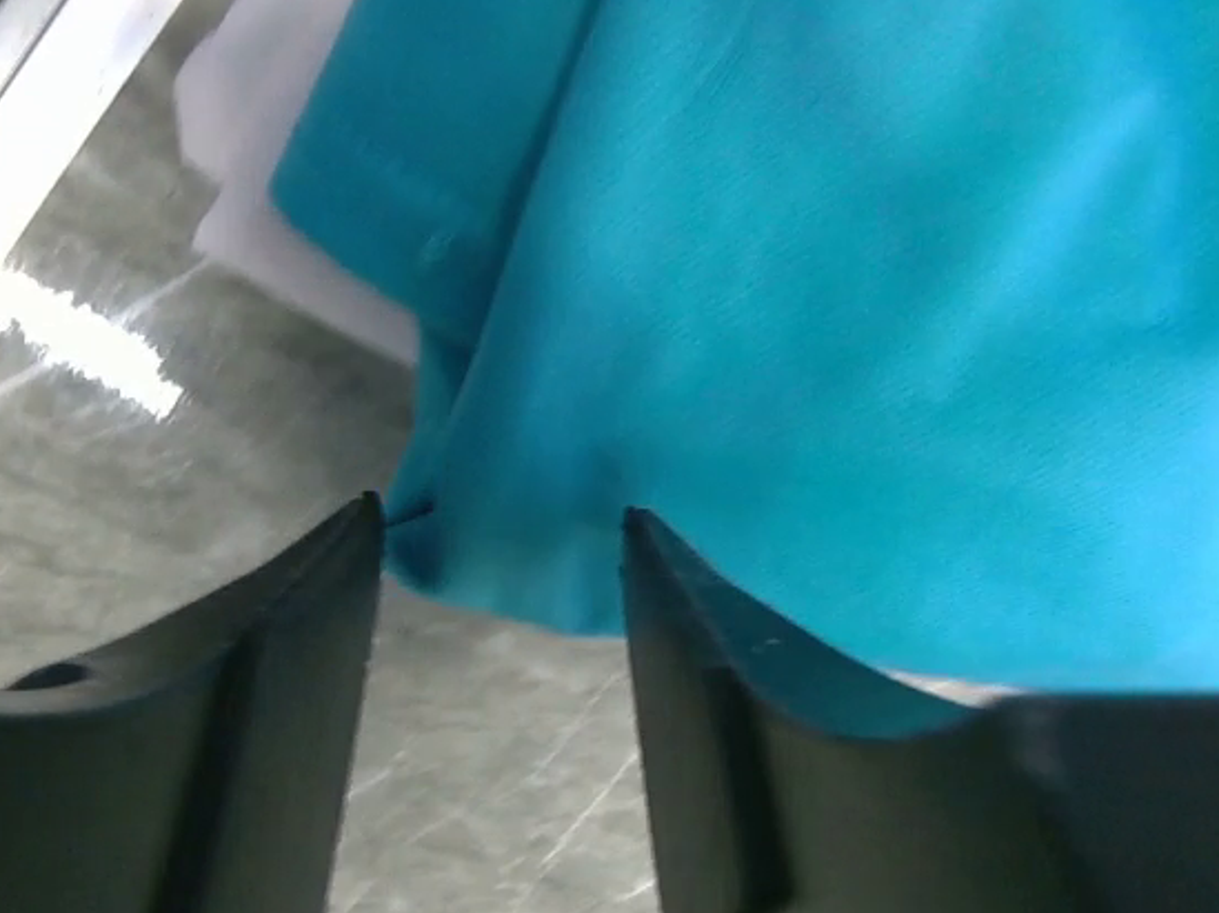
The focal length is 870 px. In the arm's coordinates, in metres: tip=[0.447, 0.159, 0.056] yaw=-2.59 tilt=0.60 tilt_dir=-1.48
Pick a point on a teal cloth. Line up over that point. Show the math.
Teal cloth: pixel (802, 214)
Going straight down, the gripper lands at: (497, 515)
Gap right in the image: about 0.053 m
Gap up in the image: about 0.051 m
Image right, in the arm's axes = (cos(yaw), sin(yaw)) = (cos(-2.59), sin(-2.59)) = (-0.852, -0.524)
Image up, in the arm's axes = (-sin(yaw), cos(yaw)) = (0.524, -0.852)
Move = gap right * image right + gap up * image up = 0.053 * (-0.852, -0.524) + 0.051 * (0.524, -0.852) = (-0.018, -0.071) m
Target = tip + move = (0.447, 0.159) + (-0.018, -0.071) = (0.429, 0.088) m
Distance to move = sqrt((-0.018)^2 + (-0.071)^2) = 0.073 m
Lined up before the move (within 0.02 m)? 0.073 >= 0.02, so no
